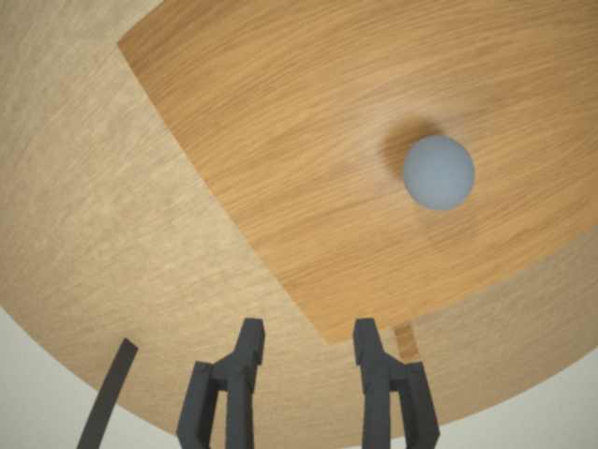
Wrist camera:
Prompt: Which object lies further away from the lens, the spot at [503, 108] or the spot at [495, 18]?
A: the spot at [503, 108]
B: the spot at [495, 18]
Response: A

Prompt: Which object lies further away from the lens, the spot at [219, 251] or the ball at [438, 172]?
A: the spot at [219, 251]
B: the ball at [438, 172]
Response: A

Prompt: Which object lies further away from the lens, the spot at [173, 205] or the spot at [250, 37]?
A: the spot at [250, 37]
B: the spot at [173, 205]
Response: B

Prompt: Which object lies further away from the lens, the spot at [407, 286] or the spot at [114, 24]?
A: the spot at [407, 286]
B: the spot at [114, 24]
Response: B

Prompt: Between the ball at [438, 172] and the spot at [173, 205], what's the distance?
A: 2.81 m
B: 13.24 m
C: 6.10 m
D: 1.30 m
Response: D

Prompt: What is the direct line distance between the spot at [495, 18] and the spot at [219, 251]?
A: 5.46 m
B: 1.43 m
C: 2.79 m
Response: B

